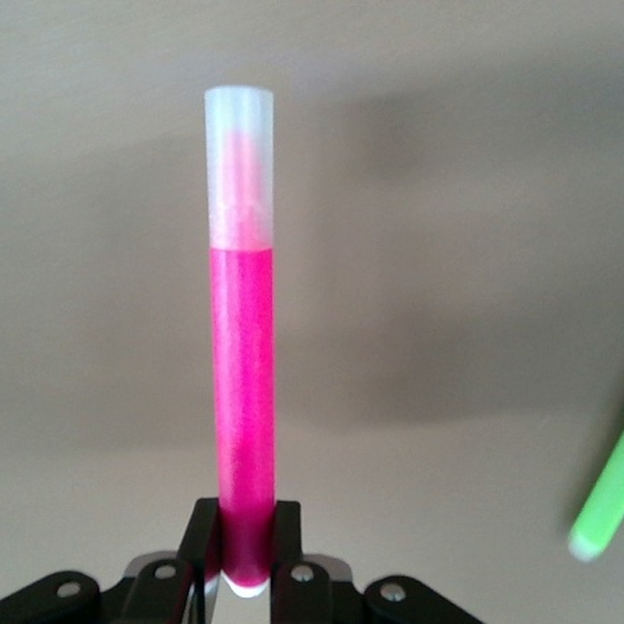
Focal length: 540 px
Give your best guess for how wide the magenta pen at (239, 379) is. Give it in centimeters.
Looks like 1.5cm.
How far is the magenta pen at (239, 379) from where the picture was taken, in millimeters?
Close to 131mm.
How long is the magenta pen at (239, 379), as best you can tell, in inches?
It's about 5.0in long.
